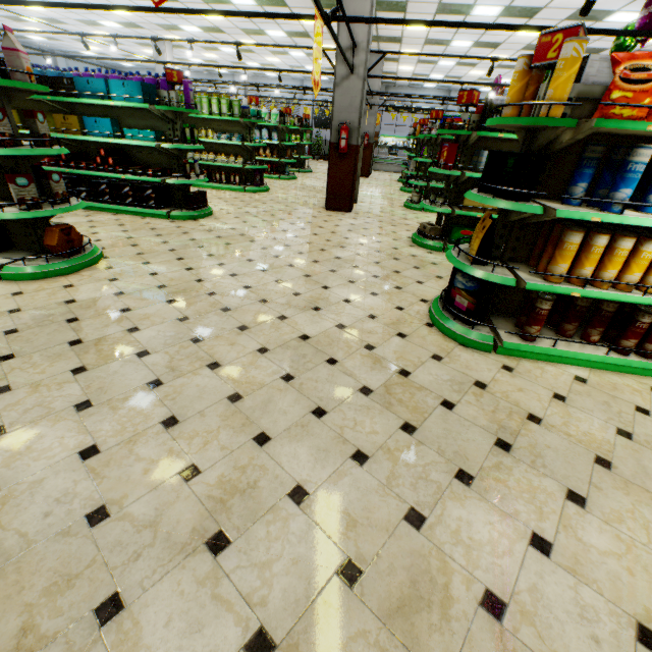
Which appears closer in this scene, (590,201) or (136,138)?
(590,201)

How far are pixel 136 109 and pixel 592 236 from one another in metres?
7.61

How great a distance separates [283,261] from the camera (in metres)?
4.96

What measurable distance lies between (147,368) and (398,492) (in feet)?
6.77

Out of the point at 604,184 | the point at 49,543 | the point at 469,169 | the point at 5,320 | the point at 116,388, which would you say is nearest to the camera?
the point at 49,543

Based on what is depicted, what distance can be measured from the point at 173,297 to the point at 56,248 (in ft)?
5.41

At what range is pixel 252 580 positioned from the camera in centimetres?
142

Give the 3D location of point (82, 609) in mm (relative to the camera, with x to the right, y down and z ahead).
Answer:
(-969, 1127, 1295)

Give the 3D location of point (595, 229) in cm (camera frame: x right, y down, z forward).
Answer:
(215, -77, 260)

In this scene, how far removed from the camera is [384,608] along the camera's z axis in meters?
1.37

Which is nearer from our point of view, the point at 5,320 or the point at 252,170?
the point at 5,320

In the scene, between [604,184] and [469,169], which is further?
[469,169]

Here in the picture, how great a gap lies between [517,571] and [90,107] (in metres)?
9.06

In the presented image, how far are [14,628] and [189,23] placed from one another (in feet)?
57.5

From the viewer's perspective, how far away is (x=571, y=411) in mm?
2523

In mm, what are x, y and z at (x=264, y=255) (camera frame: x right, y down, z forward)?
(-970, -1115, 5133)

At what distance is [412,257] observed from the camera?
5621mm

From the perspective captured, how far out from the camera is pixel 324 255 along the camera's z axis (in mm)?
5359

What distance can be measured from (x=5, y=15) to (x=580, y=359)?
23.2 meters

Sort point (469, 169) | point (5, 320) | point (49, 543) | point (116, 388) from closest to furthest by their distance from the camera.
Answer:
1. point (49, 543)
2. point (116, 388)
3. point (5, 320)
4. point (469, 169)

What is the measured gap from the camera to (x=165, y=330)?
121 inches

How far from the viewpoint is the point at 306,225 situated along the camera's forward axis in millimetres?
6992

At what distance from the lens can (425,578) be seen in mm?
1479
